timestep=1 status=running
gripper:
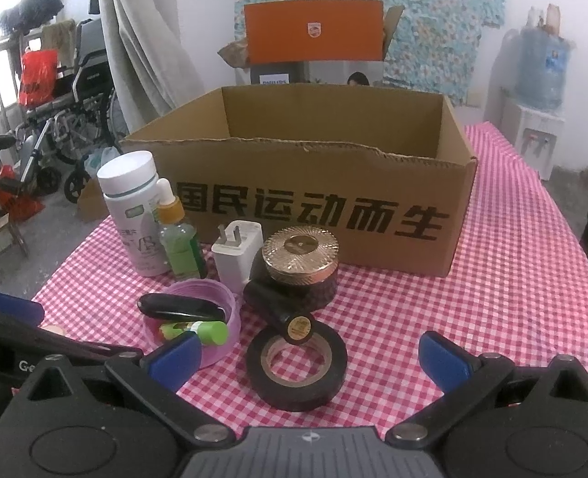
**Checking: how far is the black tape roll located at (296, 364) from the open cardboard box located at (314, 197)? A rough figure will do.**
Roughly 5 inches in a straight line.

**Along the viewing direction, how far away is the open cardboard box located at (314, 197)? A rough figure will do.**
The depth is 10 inches.

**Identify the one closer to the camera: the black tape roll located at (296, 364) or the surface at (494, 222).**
The black tape roll located at (296, 364).

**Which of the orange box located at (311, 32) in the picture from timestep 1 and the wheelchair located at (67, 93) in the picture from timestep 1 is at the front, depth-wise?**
That's the orange box.

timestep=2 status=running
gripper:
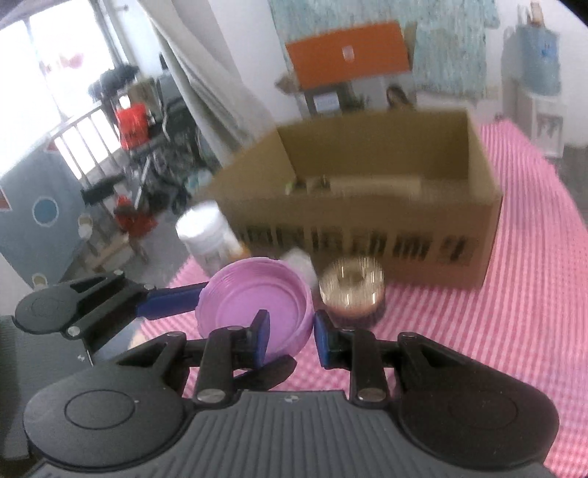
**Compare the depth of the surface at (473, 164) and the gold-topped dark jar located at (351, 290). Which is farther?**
Farther: the surface at (473, 164)

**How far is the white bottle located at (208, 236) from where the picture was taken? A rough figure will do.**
It's about 10 inches away.

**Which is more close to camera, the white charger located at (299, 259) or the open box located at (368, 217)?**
Closer: the open box

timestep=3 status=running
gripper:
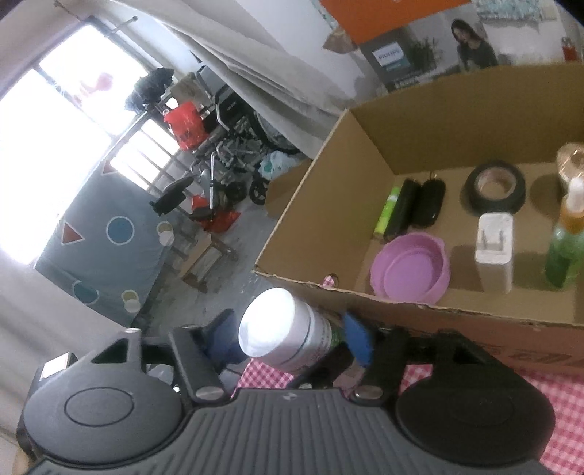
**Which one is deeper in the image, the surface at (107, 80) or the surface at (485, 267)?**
The farther one is the surface at (107, 80).

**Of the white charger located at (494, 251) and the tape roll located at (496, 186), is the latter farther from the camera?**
Yes

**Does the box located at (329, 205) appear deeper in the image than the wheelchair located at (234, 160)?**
No

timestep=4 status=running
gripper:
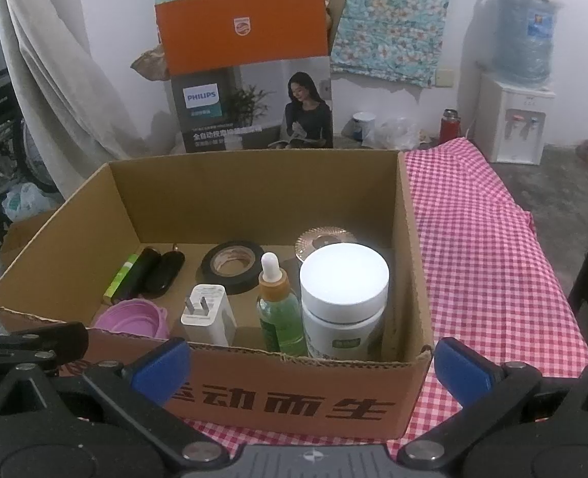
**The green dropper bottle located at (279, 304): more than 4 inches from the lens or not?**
Yes

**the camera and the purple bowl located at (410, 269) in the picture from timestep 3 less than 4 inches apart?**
No

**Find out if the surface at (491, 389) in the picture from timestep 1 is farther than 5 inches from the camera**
No

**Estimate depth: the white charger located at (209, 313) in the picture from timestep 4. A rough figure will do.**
Approximately 11 inches.

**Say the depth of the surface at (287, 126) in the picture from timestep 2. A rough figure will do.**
16 inches, roughly.

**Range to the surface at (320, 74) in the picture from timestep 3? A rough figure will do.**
41 inches or so.

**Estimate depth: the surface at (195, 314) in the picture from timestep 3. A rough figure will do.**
Estimated at 59 inches.

